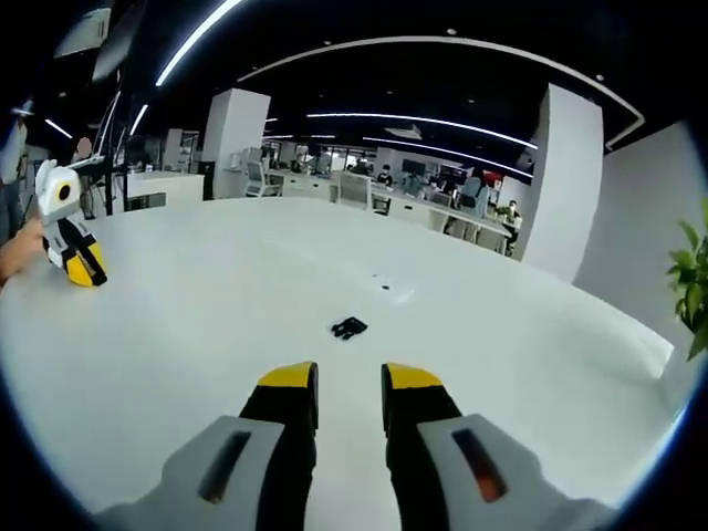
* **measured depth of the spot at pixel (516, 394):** 6.1 in
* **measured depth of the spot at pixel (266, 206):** 28.6 in
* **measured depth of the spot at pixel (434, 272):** 16.7 in
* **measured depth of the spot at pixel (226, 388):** 5.0 in
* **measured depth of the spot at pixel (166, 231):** 14.1 in
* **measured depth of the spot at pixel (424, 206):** 87.3 in
